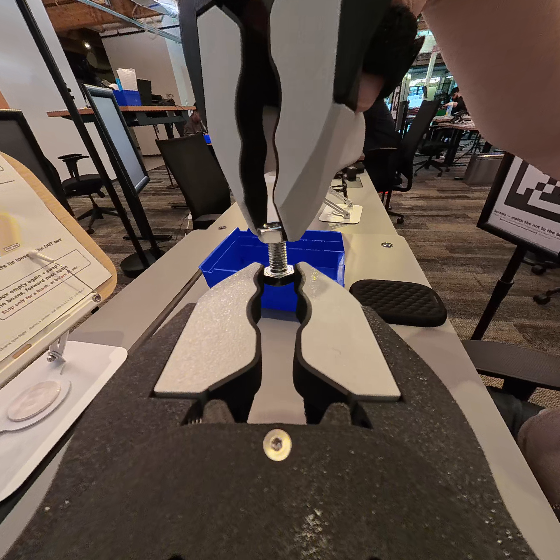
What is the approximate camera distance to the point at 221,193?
161.5cm

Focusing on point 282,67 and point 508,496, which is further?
point 508,496

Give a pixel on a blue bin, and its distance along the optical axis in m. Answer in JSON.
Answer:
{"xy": [315, 251], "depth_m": 0.619}

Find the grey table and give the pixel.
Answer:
(409,339)

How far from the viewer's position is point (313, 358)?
0.07 meters

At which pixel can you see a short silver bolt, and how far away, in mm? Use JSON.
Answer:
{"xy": [277, 256], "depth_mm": 121}

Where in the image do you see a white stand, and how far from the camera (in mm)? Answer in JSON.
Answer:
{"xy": [87, 373], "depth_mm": 400}

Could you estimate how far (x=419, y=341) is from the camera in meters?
0.43

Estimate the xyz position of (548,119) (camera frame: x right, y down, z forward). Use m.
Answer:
(0.215, -0.128, 0.188)

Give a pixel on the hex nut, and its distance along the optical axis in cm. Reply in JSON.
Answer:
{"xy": [270, 234], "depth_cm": 11.4}

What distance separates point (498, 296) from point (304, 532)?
100.6 centimetres

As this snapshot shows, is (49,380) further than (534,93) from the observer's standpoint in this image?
Yes

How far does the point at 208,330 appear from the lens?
0.269 ft

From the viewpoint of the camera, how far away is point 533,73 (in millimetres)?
167

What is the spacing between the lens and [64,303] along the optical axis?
1.052 feet

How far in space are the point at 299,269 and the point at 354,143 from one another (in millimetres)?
65

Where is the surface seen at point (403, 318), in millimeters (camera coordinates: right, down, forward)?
(238, 75, 454)

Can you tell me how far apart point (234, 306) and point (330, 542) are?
2.72 inches

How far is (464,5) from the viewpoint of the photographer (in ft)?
0.49

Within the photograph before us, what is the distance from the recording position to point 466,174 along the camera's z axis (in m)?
3.58

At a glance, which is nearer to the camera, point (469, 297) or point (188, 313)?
point (188, 313)

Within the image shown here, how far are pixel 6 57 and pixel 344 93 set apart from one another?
595.0 centimetres
